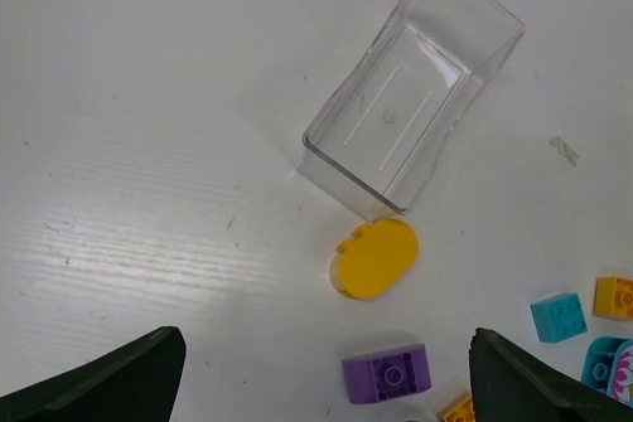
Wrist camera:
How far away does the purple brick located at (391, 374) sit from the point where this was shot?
35.7 centimeters
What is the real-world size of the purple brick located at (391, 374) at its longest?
6.1 centimeters
